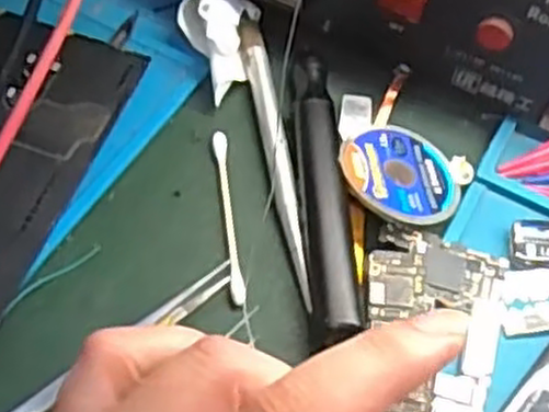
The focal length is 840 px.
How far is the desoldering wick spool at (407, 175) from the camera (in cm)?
30.3
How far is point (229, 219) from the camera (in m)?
0.297
